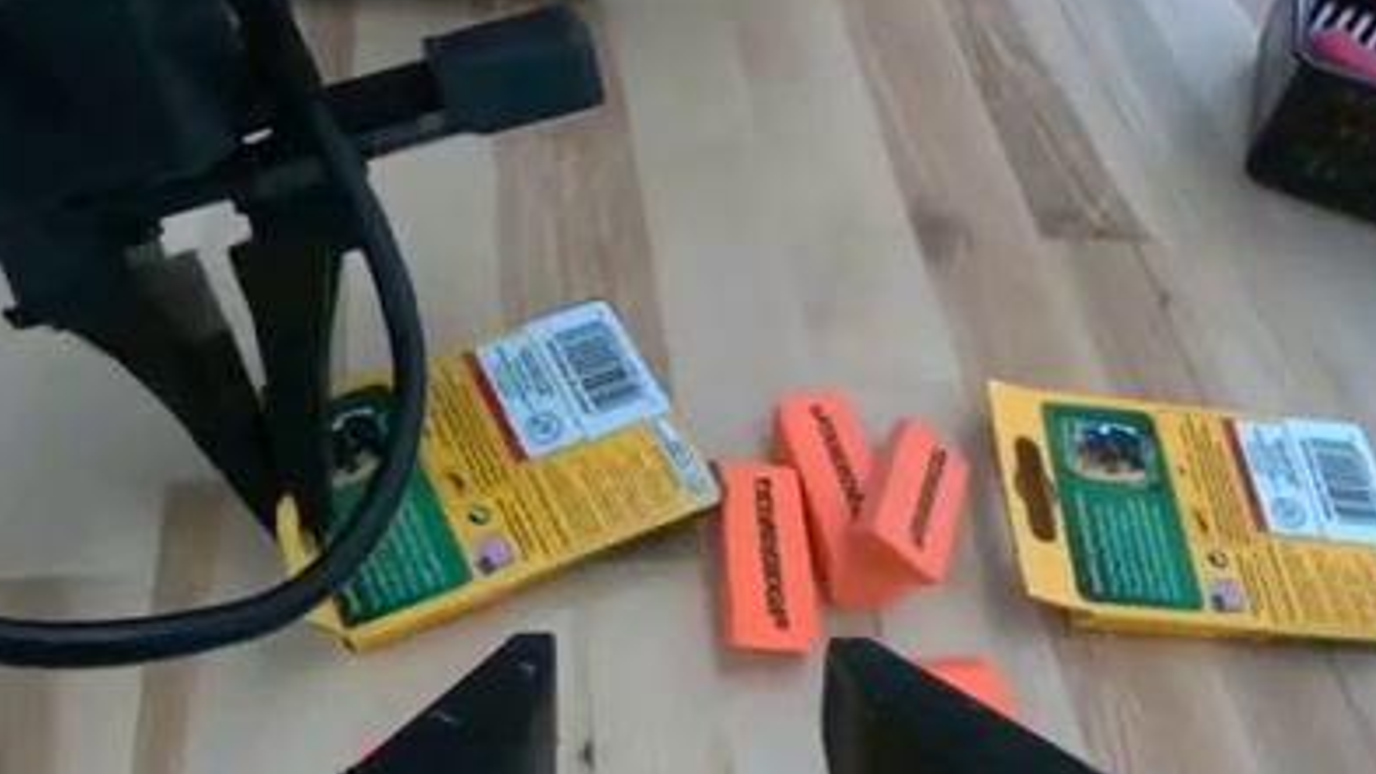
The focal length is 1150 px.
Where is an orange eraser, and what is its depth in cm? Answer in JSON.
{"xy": [768, 593], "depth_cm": 27.4}
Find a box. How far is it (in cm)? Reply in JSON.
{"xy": [1202, 516], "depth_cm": 30.2}
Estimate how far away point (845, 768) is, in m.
0.096
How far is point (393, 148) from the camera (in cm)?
24.2
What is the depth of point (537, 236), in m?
0.343
